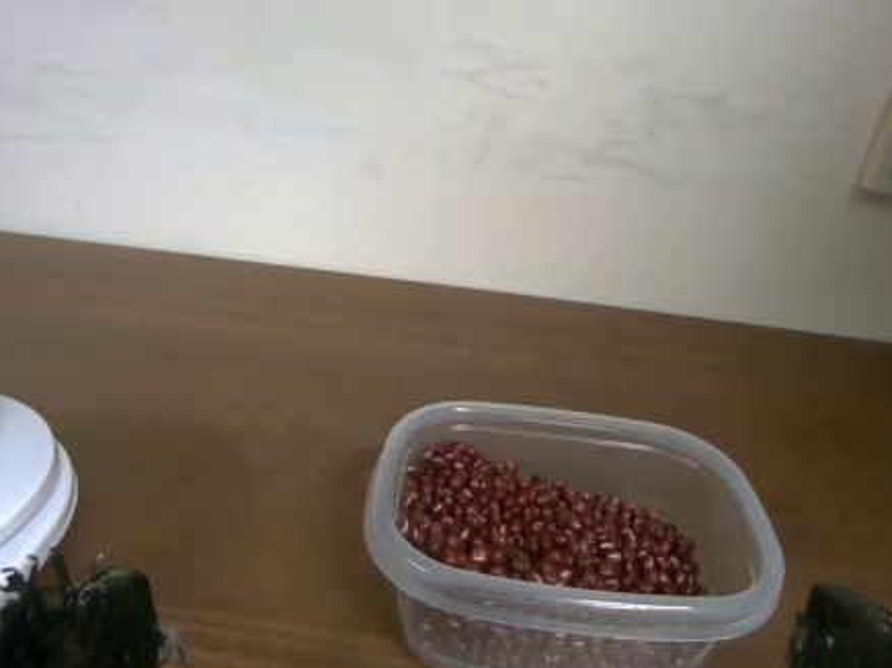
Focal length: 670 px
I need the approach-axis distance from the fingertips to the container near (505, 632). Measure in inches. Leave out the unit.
4.2
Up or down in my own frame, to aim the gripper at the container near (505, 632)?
down
